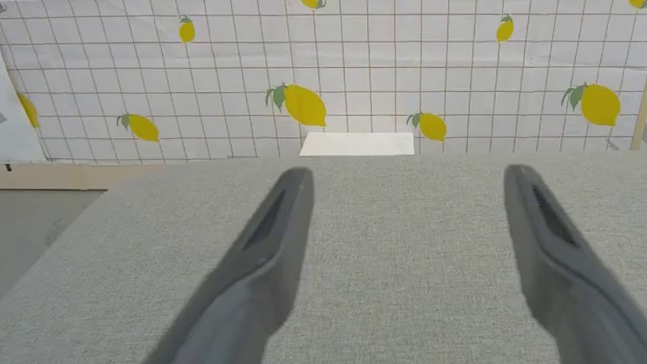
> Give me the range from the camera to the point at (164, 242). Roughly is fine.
39 cm
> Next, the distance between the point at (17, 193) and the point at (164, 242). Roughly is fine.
90 cm
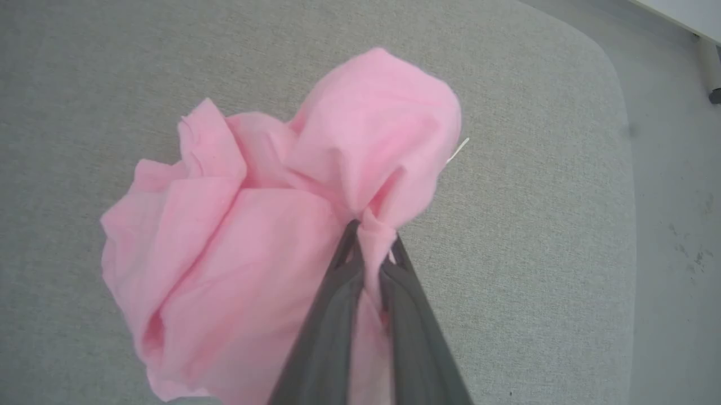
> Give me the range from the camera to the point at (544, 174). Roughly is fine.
24 cm
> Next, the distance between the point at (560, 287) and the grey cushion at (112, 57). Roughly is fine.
39 cm
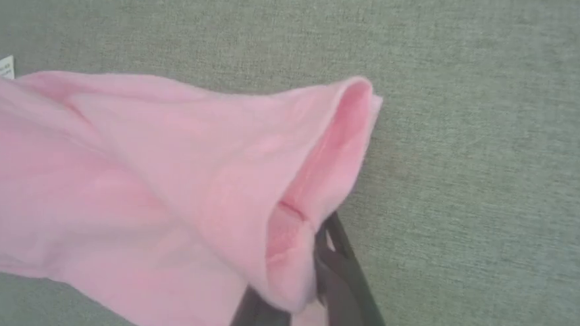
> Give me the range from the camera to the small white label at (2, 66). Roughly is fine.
22 cm
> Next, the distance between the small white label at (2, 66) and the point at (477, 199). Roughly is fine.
30 cm
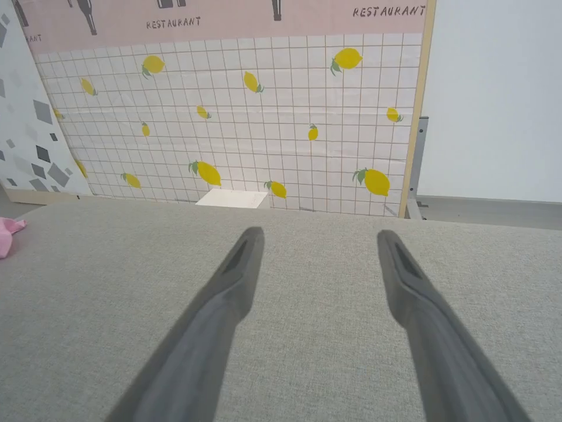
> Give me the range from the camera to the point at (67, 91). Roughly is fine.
97 cm
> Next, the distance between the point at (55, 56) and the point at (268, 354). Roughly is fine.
113 cm
